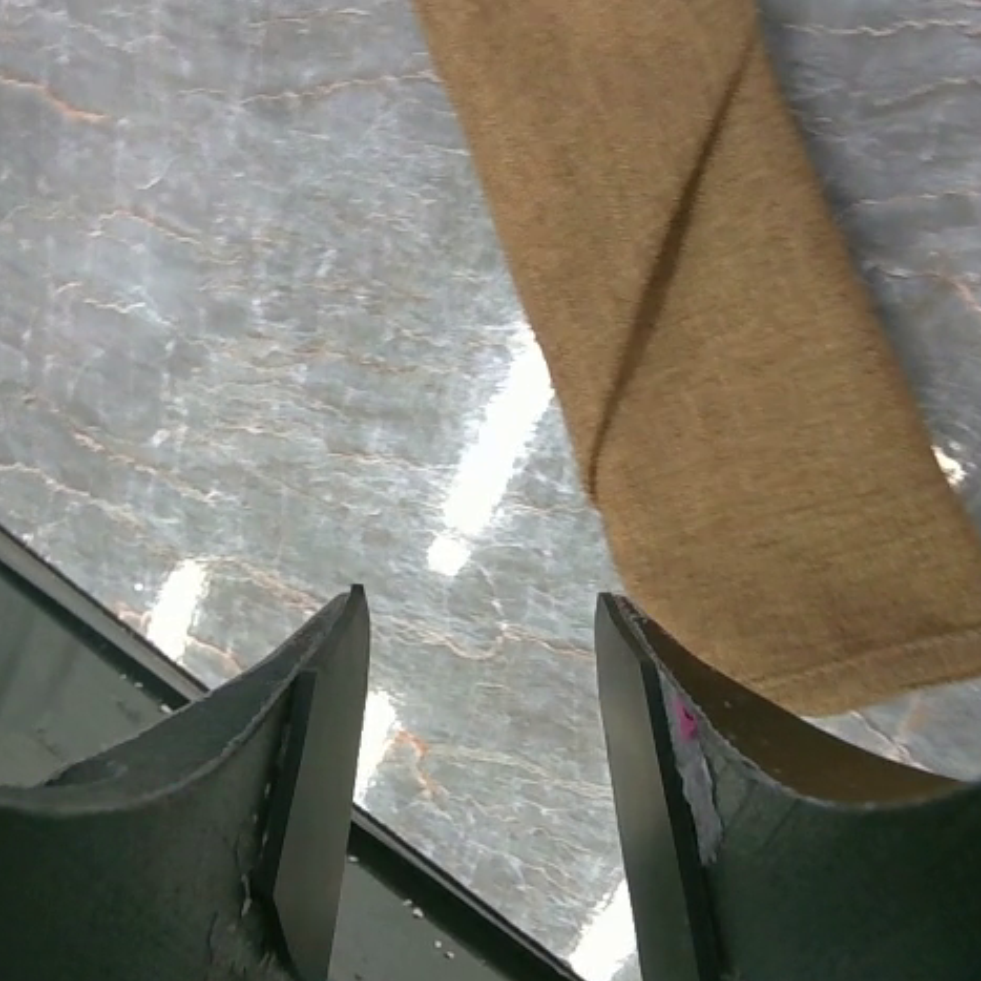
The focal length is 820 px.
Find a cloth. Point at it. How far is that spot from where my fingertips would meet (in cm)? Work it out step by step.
Where the fingertips would meet: at (481, 612), depth: about 14.9 cm
Cloth: at (786, 528), depth: about 21.4 cm
Forward = object depth - fingertip depth = 21.4 - 14.9 = 6.5 cm
Right of the fingertips: about 7.9 cm
Down from the fingertips: about -1.3 cm
Straight-line distance = sqrt(forward^2 + right^2 + down^2) = sqrt(6.5^2 + 7.9^2 + (-1.3)^2) = 10.3 cm
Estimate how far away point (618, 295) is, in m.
0.217
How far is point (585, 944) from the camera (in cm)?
28.9
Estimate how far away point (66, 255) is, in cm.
32.1
